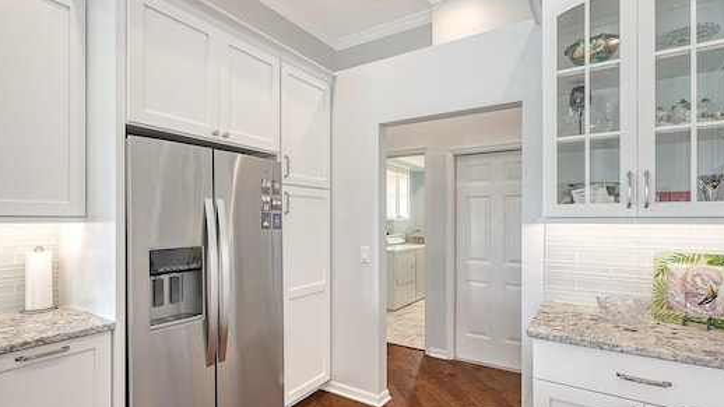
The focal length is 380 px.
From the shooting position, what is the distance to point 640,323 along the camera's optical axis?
162 cm

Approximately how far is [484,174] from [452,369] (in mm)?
1815

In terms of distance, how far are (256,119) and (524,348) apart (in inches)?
79.5

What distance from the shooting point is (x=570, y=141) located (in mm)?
1738

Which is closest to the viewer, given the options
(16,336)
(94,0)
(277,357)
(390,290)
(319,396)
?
(16,336)

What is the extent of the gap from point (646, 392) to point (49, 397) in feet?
7.53

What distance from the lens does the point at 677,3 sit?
1575 mm

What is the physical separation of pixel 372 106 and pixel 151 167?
1.48m

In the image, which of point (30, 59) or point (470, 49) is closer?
point (30, 59)

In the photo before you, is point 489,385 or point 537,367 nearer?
point 537,367

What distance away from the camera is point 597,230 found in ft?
6.46

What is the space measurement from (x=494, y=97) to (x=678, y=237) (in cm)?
117

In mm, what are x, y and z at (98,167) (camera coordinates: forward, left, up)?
(1758, 1186, 161)

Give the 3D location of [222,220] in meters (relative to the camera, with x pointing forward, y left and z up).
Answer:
(1.98, 0.71, -0.09)

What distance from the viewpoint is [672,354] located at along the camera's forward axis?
1.30m

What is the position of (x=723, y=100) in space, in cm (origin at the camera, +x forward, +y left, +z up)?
(148, -143, 41)

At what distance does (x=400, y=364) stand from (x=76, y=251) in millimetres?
2701

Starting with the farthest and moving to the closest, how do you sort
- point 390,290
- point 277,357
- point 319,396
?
1. point 390,290
2. point 319,396
3. point 277,357

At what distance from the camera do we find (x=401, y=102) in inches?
101

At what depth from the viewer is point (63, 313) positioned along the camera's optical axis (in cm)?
179

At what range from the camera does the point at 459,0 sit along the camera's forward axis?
286cm

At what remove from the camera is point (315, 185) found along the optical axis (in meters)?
2.70
